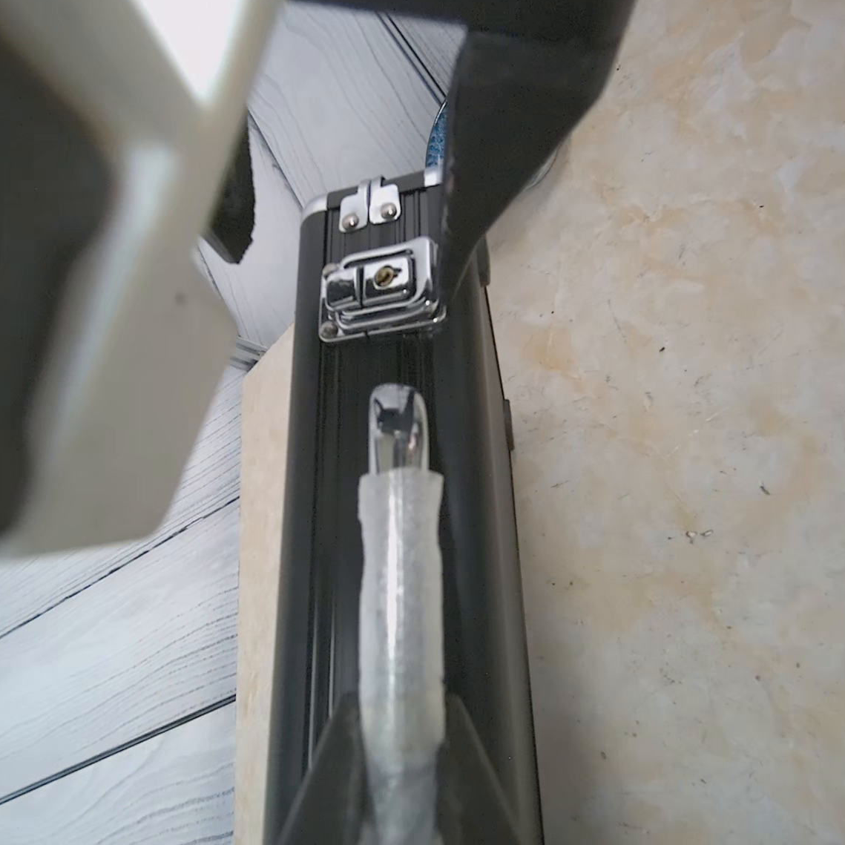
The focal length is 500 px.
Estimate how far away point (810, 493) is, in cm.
21.3
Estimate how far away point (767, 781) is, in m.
0.20
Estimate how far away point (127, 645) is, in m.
0.51
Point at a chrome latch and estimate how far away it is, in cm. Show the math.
Pixel: (378, 290)
Edges: (371, 249), (384, 332)
Span in pixels = sqrt((384 - 371)^2 + (332 - 249)^2) = 84 px
True span: about 2.7 cm
Depth = focal length * true span / span in pixels = 500 * 2.7 / 84 = 16.1 cm
